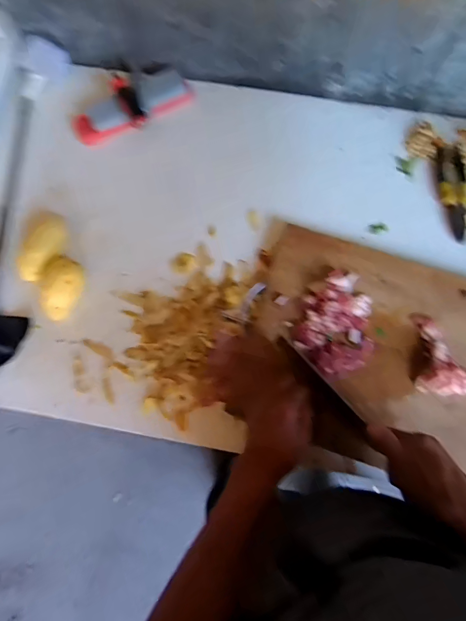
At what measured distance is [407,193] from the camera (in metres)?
0.704

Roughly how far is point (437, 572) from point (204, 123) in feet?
2.429

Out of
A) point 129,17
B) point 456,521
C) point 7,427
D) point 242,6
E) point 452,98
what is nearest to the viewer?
point 456,521

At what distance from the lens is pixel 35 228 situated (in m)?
0.670

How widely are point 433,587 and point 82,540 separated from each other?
136.5 centimetres

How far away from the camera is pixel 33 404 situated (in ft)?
2.042

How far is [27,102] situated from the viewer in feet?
2.392

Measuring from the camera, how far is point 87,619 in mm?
1285

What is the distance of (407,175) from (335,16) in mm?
312

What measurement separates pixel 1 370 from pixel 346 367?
0.550 metres

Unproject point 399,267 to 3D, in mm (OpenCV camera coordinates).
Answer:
(279, -74, 607)

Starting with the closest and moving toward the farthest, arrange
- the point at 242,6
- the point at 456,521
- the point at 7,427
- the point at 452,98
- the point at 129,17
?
the point at 456,521 → the point at 242,6 → the point at 129,17 → the point at 452,98 → the point at 7,427

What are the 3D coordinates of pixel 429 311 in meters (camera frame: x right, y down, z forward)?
(0.324, -0.001, 0.601)

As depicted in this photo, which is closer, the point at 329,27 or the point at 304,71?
the point at 329,27

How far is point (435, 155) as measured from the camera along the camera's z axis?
0.682m

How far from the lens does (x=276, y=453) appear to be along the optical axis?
466mm

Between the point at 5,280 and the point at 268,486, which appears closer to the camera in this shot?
the point at 268,486

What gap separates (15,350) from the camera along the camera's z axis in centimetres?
62.1

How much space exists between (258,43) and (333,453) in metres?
0.699

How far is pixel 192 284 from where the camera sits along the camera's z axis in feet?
2.088

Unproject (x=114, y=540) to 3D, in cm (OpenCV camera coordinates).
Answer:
(-40.1, 77.2, 134.4)

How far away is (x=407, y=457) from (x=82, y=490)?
4.203 feet

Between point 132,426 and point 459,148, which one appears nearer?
point 132,426
